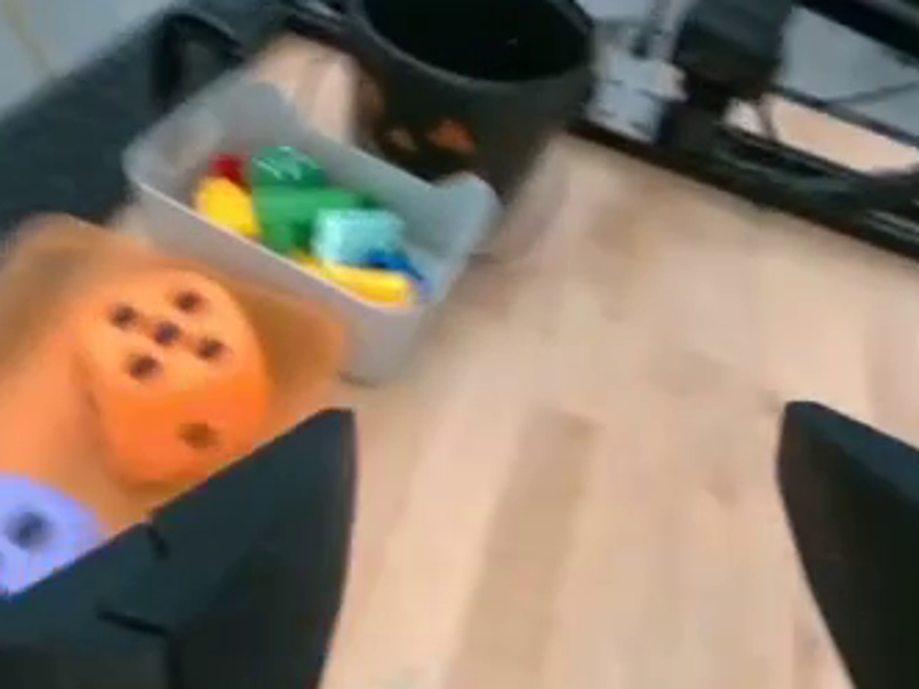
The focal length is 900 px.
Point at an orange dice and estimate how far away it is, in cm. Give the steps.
Location: (170, 338)
Opposite edges: (91, 400), (262, 351)
Size in the image = sqrt((262 - 91)**2 + (400 - 351)**2) = 178 px
Actual size ~ 8.2 cm
Depth = focal length * actual size / size in the image = 900 * 8.2 / 178 = 41.5 cm
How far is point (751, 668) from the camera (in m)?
0.484
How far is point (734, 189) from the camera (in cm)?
76.9
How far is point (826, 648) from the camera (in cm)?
50.2
